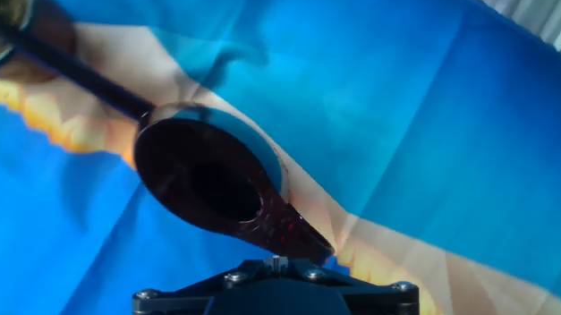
Depth reading at the spot at pixel x=85, y=259?
=> 43.3cm
What distance separates the spot at pixel x=381, y=40 from the camera?
=> 44.0cm
What's the camera depth reading for the spot at pixel x=443, y=129?
=> 44.6cm
Quick check: how far is the spot at pixel x=144, y=19 from the spot at pixel x=22, y=89?
=> 14.8cm
